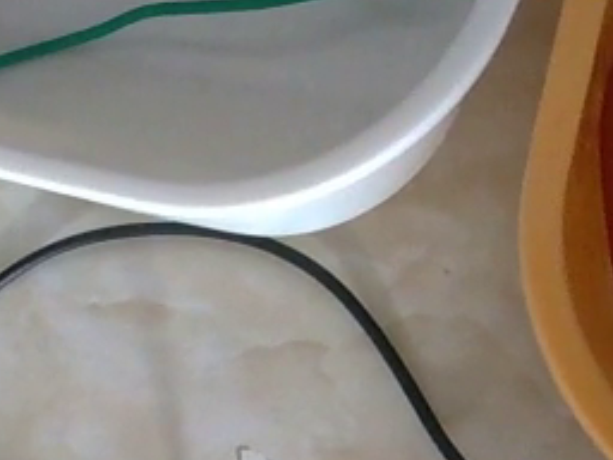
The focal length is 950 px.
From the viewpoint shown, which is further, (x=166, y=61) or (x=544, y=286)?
(x=166, y=61)

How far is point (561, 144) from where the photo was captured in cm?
14.6

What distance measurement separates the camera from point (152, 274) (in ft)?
0.722

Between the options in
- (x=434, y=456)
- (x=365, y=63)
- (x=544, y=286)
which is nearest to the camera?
(x=544, y=286)

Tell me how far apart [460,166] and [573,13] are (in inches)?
2.65

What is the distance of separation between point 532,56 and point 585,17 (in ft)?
0.231

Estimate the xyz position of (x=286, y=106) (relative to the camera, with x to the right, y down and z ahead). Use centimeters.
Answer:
(-0.5, -2.8, 22.2)

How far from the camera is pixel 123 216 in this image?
8.86 inches

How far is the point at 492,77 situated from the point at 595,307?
5.9 centimetres

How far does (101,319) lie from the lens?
0.719 ft

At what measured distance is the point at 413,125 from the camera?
0.493 feet

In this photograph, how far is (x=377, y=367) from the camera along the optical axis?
207 mm

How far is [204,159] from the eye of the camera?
22.2cm

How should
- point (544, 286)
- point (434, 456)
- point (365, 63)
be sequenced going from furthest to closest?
point (365, 63), point (434, 456), point (544, 286)

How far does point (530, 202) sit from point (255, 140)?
9.0 cm

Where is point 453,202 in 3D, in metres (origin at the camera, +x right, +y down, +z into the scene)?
(0.031, -0.005, 0.214)

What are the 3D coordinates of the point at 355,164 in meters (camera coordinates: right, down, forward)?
(0.007, -0.010, 0.150)

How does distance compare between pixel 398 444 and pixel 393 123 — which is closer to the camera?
pixel 393 123

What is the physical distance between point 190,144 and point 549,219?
0.103 metres

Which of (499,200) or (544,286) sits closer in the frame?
(544,286)

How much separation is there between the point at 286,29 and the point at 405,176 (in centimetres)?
4.9

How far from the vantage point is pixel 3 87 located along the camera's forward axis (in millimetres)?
235

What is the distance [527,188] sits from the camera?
146 mm
